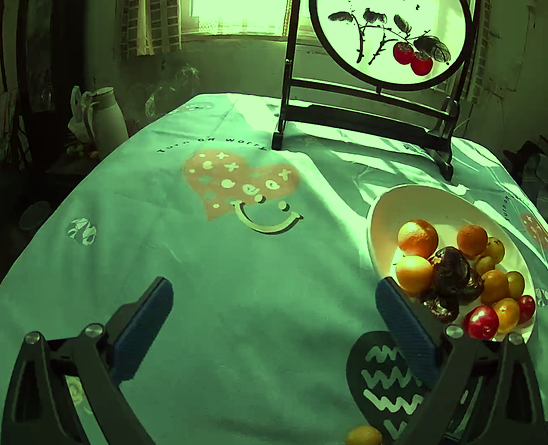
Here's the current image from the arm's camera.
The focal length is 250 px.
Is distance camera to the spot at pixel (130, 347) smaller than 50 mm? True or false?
False
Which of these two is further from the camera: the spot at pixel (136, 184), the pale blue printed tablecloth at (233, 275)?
The spot at pixel (136, 184)
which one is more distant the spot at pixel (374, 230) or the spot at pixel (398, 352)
The spot at pixel (374, 230)
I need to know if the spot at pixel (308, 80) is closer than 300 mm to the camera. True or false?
False
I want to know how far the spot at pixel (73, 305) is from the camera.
About 169 mm
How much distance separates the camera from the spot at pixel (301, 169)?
About 351 mm
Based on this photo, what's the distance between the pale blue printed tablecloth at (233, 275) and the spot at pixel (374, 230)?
About 147 mm
